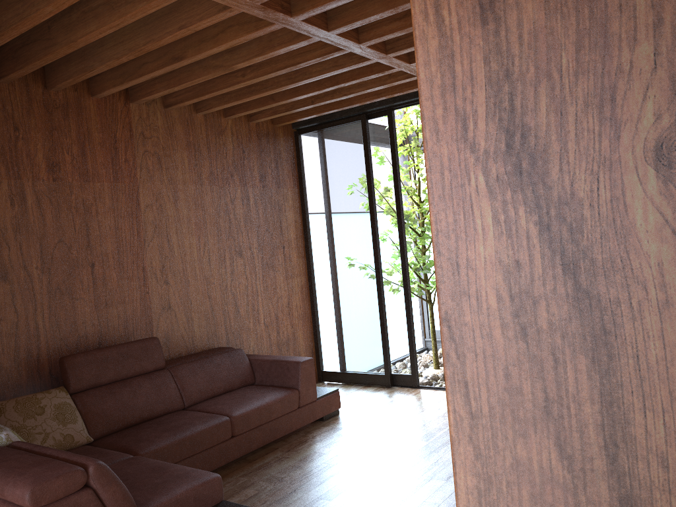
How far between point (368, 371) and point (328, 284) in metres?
0.83

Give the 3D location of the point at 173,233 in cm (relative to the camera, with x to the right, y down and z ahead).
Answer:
(-122, -17, 411)

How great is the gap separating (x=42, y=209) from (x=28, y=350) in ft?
2.62

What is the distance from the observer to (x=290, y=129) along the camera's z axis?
17.1 ft

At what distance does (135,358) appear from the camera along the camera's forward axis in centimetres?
353

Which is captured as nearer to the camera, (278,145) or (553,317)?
(553,317)

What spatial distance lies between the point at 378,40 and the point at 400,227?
74.0 inches

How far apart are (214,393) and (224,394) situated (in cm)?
7

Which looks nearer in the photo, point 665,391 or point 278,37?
point 665,391

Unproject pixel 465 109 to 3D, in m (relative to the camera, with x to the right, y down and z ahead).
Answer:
(0.06, -0.07, 0.29)

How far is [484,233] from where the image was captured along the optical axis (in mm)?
287

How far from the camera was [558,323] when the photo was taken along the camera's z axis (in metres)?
0.27

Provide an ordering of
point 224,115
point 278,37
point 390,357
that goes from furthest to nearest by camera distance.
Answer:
point 390,357
point 224,115
point 278,37

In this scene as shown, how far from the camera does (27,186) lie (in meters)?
3.31

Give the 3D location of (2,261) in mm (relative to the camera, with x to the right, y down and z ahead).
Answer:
(-1870, 23, 3176)

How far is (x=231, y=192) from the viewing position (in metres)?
4.58

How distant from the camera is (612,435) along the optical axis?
26cm

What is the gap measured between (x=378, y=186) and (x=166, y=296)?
6.29 ft

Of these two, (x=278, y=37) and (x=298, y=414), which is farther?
(x=298, y=414)

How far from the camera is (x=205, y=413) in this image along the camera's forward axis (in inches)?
136

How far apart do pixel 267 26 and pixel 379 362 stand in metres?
2.99

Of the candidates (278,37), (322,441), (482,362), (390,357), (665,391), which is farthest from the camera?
(390,357)

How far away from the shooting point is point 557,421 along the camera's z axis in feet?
0.90
